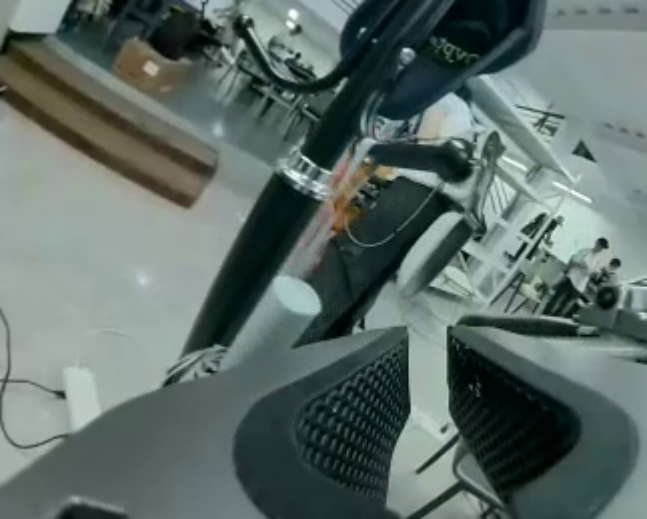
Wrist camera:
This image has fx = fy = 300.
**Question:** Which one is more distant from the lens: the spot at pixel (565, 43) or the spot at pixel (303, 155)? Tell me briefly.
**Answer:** The spot at pixel (565, 43) sits farther back.

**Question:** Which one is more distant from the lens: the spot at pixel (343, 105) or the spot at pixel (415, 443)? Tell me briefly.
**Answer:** The spot at pixel (415, 443) sits farther back.

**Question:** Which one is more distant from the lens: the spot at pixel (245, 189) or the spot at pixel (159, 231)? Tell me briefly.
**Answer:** The spot at pixel (245, 189) sits farther back.

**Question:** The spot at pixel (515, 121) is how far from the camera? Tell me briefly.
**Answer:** 2.0 m from the camera.

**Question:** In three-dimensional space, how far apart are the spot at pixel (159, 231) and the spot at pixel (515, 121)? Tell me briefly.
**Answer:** roughly 2.7 m

